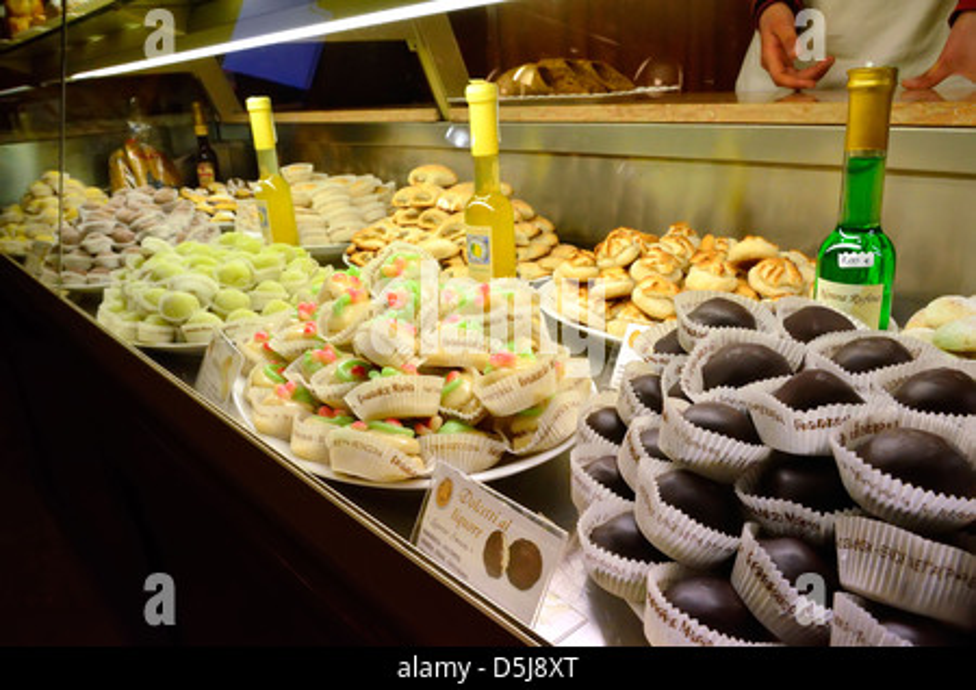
how big is the printed price card at x=489, y=541 lengthwise
Tell me briefly.
I make the printed price card at x=489, y=541 about 4.6 inches.
Quick check: how far is the white ceramic plate at x=328, y=474 from the green glass bottle at x=862, y=207? Tell me briefly.
About 20.5 inches, straight-line.
Okay, and how long is the white ceramic plate at x=328, y=474? Tell me briefly.
11.1 inches end to end.
Of the two, the white ceramic plate at x=328, y=474 and the yellow bottle at x=489, y=192, which is closest to the camera? Tell me briefly.
It looks like the white ceramic plate is nearer.
